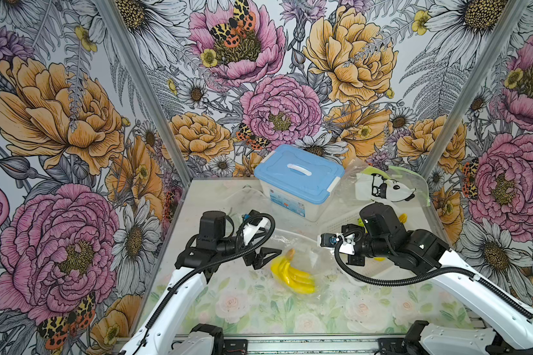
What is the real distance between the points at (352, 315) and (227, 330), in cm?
41.6
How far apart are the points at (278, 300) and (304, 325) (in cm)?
12.0
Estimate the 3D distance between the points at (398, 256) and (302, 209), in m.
0.570
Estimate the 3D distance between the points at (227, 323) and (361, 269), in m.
0.508
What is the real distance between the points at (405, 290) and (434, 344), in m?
0.287
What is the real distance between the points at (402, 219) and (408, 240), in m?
0.472
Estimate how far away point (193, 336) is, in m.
0.624
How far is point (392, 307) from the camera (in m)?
0.845
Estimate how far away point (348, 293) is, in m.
0.874
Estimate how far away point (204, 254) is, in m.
0.557
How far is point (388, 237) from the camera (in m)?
0.504
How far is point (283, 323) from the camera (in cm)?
81.3
